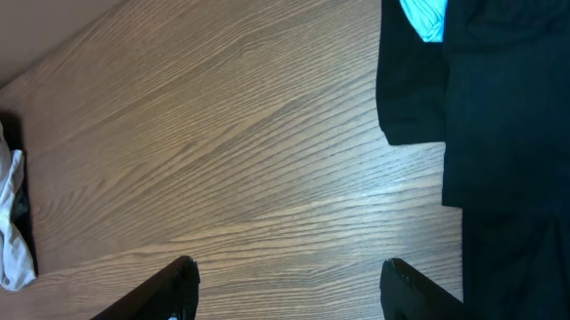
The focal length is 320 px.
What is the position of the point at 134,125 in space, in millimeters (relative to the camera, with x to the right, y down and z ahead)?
(-226, -52, 477)

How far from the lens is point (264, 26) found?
38.5cm

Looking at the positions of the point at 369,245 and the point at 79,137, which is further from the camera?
the point at 79,137

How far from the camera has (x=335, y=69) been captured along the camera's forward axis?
0.348 meters

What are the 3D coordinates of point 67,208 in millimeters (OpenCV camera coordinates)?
(-372, 83, 543)

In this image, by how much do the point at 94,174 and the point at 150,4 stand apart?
280mm

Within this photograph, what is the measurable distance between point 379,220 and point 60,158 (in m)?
0.544

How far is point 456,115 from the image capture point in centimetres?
27.9

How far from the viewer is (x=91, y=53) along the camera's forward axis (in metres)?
0.519

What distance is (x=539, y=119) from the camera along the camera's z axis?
0.252 meters

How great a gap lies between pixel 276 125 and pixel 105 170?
0.308m

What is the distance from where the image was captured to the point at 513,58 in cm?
25.6

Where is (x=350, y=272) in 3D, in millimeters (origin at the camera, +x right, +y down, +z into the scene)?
(71, 122, 341)

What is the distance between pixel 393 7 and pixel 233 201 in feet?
0.931

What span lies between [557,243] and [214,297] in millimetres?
371

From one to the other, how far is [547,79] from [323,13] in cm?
22.2

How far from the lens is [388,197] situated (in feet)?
1.066

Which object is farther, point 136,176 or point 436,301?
point 136,176

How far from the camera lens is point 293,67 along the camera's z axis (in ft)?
1.212

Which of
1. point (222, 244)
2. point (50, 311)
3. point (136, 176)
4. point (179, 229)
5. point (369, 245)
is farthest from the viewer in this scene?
point (50, 311)

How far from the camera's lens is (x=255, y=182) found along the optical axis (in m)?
0.390

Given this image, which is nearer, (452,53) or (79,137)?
(452,53)

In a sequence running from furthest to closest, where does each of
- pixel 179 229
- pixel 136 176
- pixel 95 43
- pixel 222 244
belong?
pixel 95 43, pixel 136 176, pixel 179 229, pixel 222 244
